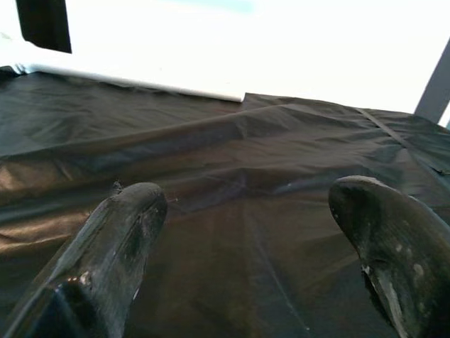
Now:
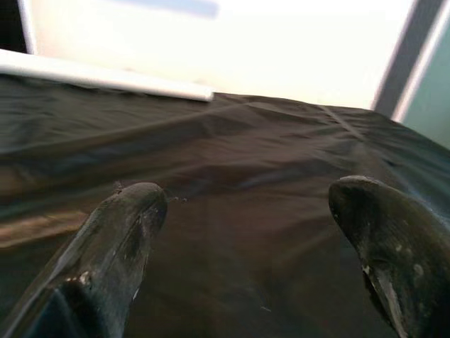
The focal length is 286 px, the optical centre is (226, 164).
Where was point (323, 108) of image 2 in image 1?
[361, 111]
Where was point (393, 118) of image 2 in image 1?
[440, 124]
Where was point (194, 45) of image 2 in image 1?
[228, 45]
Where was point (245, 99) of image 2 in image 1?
[279, 100]
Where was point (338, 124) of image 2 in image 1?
[379, 129]
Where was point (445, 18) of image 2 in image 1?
out of view
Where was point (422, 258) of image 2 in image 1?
on the gripper
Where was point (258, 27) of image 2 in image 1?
[294, 26]
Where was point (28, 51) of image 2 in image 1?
[70, 51]
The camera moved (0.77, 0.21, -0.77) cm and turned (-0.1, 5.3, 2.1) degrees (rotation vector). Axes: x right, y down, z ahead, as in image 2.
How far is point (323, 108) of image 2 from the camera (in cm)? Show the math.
Match in image 1: (361, 111)
Lens distortion: small
Corrected for the turn = (361, 111) rotated by (0.1, -5.3, -2.1) degrees = (328, 108)
Parallax in x = 328 − 323 = 5 px, too small to triangulate
Depth by eye ≈ 55.7 cm
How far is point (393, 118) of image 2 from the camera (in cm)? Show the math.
Match in image 1: (440, 124)
Lens distortion: small
Corrected for the turn = (440, 124) rotated by (0.1, -5.3, -2.1) degrees = (400, 119)
Parallax in x = 400 − 393 = 7 px, too small to triangulate
Depth by eye ≈ 67.9 cm
